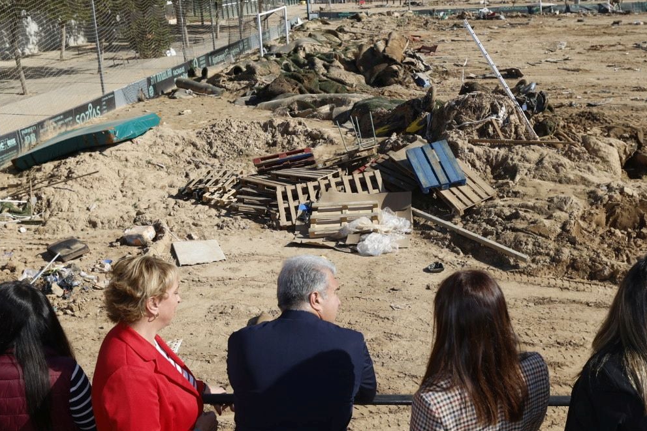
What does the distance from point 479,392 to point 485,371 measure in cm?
7

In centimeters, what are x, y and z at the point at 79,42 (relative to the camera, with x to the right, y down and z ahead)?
(-880, -626, 2737)

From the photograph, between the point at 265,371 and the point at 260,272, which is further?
the point at 260,272

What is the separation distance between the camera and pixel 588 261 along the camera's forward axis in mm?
10387

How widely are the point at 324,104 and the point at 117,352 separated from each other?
1823cm

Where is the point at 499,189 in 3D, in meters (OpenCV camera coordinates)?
(3.05, -0.45, 12.54)

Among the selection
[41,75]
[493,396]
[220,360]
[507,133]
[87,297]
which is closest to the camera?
[493,396]

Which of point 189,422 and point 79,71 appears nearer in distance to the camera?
point 189,422

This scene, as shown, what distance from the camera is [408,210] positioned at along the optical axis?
1203 centimetres

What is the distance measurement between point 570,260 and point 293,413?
8682 millimetres

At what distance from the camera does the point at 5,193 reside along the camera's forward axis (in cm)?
1423

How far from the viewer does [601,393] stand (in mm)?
2365

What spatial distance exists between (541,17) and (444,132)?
123 ft

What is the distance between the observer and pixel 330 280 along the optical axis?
2786 millimetres

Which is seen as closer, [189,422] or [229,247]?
[189,422]

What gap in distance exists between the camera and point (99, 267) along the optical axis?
10999mm

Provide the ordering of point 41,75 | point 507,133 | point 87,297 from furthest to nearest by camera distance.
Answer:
1. point 41,75
2. point 507,133
3. point 87,297

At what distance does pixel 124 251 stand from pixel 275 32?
31.2 metres

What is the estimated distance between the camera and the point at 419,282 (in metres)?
10.3

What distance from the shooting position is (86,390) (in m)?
2.88

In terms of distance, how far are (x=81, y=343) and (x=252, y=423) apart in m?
7.16

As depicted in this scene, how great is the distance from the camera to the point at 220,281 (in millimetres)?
10676

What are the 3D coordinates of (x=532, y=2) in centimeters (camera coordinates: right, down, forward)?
(1730, -1765, 6028)
